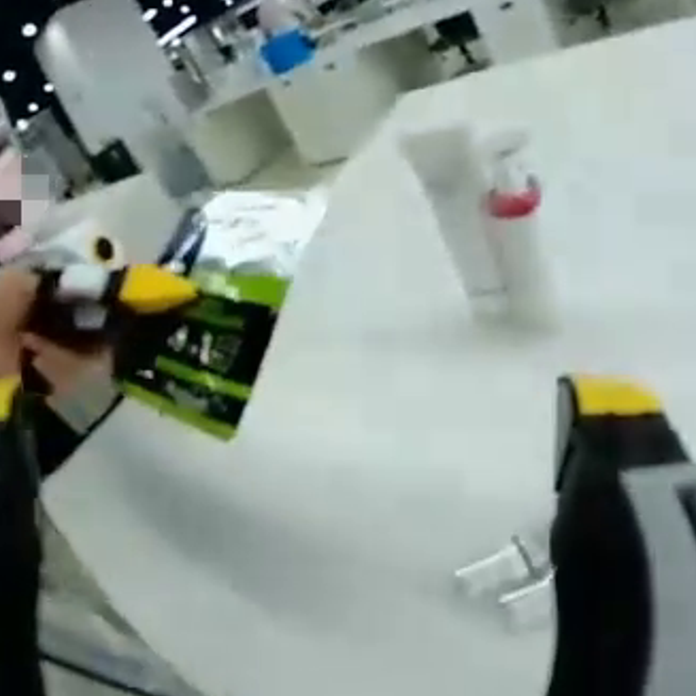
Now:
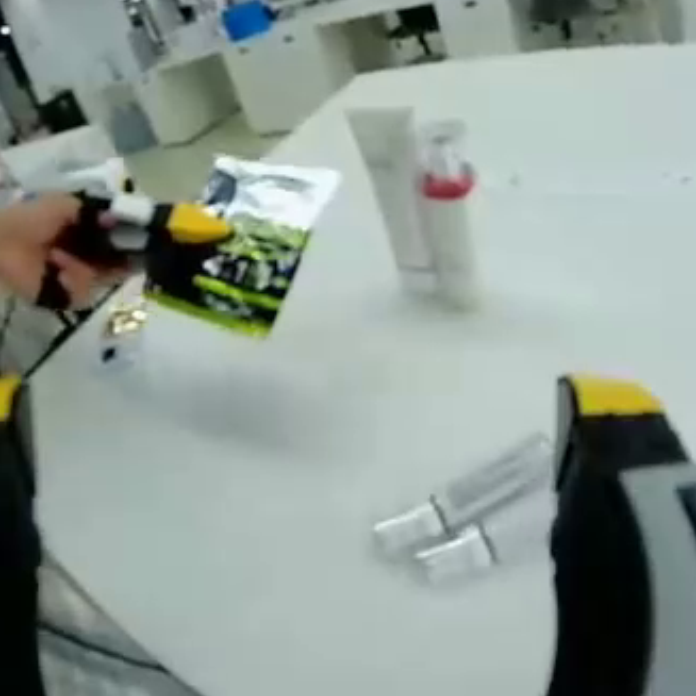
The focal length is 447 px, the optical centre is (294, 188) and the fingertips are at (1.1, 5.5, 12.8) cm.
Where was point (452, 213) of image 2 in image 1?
[521, 230]
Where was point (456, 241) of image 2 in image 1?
[527, 258]
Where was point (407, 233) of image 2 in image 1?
[475, 256]
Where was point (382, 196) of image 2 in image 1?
[444, 221]
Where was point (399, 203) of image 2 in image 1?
[464, 225]
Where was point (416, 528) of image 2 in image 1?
[499, 572]
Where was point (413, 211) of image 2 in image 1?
[481, 232]
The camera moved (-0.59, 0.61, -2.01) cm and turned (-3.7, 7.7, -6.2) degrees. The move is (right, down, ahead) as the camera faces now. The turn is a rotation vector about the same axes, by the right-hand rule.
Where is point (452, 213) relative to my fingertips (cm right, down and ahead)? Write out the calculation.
Same point in image 1: (521, 230)
Lens distortion: too large to triangulate
Depth by eye: about 32.3 cm
Right of the camera: about 11.9 cm
Down from the camera: about 1.9 cm
Offset = (right, down, depth) - fingertips = (11.9, 1.9, 32.3) - (1.1, 5.5, 12.8) = (10.8, -3.6, 19.5) cm
Is that point where the fingertips would close? no
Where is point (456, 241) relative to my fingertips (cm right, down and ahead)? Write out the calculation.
Same point in image 1: (527, 258)
Lens distortion: too large to triangulate
Depth by eye: about 33.3 cm
Right of the camera: about 12.7 cm
Down from the camera: about 4.2 cm
Offset = (right, down, depth) - fingertips = (12.7, 4.2, 33.3) - (1.1, 5.5, 12.8) = (11.6, -1.3, 20.5) cm
Is that point where the fingertips would close? no
